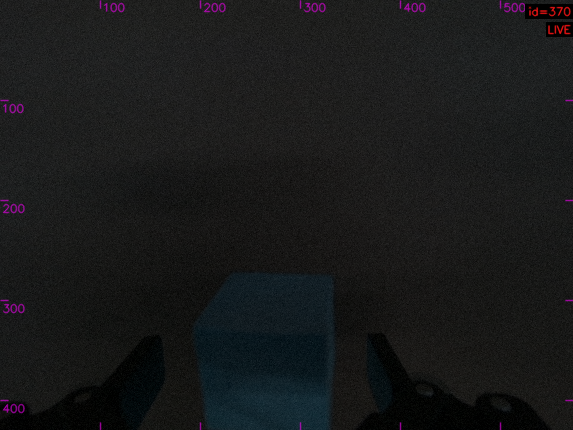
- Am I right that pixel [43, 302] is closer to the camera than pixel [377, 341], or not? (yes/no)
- No
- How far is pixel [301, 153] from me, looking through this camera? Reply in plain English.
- As far as I can tell, pixel [301, 153] is 18.6 cm from the camera.
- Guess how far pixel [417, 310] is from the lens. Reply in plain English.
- The image puts pixel [417, 310] at a depth of 19.6 cm.
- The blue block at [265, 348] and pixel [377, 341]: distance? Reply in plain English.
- A straight line from the blue block at [265, 348] to pixel [377, 341] would be 4.6 cm long.
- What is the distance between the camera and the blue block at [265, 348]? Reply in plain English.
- Along the camera's viewing axis, the blue block at [265, 348] is 14.2 cm out.
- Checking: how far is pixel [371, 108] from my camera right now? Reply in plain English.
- From the lens, pixel [371, 108] is about 17.4 cm away.
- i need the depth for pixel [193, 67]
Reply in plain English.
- The z-distance from the camera to pixel [193, 67] is 18.4 cm.
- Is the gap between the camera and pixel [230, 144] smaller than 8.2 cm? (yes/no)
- No
